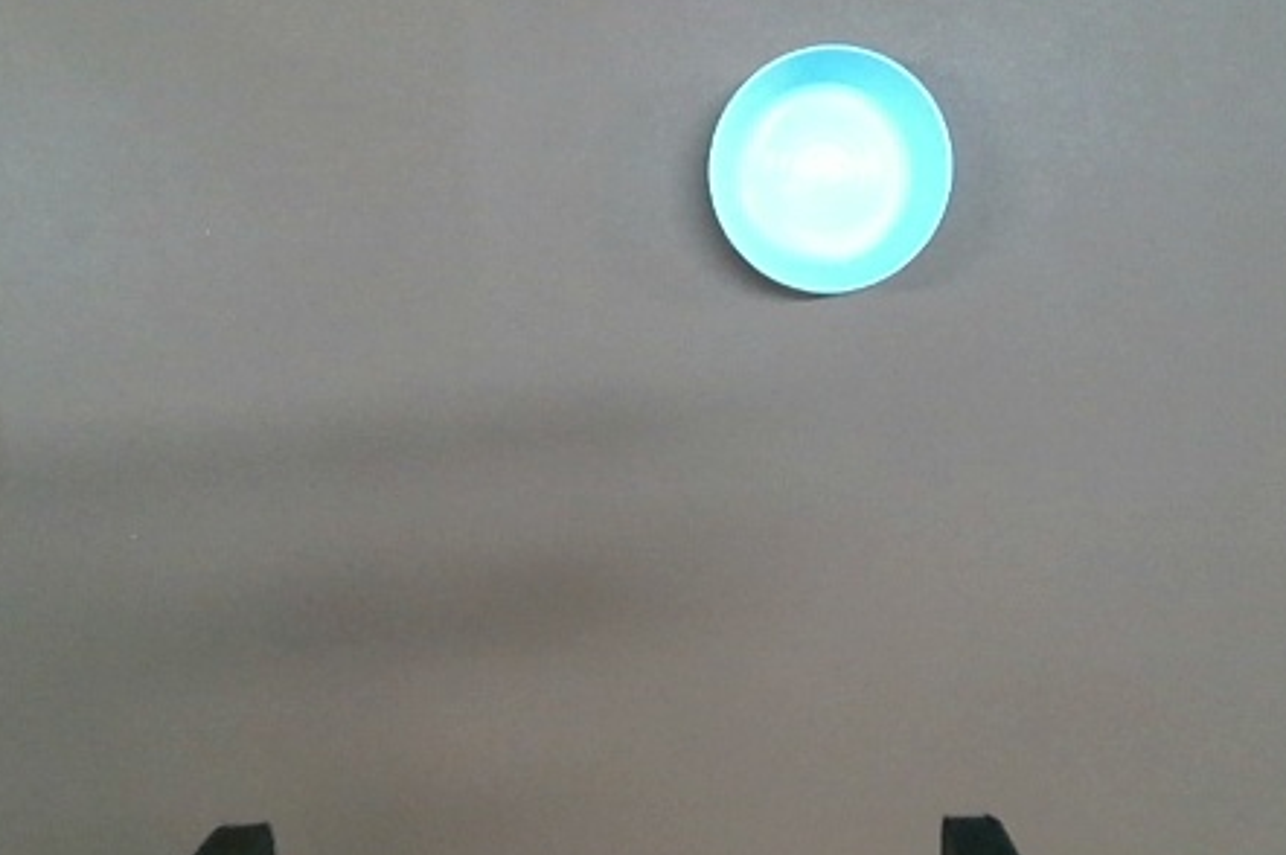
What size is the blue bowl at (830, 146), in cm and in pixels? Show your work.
Real size ≈ 12.2 cm
Edges: (744, 255), (916, 82)
Size in the image = √((916 - 744)² + (255 - 82)²) = 244 px
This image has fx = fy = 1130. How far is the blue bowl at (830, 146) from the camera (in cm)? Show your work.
Depth = focal length × real size / size in the image = 1130 × 12.2 / 244 = 56.5 cm
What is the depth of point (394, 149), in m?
0.601
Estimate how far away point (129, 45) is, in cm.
59.6
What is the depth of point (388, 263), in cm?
61.1
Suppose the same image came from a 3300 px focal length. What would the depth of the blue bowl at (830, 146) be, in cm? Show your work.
Depth = focal length × real size / size in the image = 3300 × 12.2 / 244 = 165.0 cm
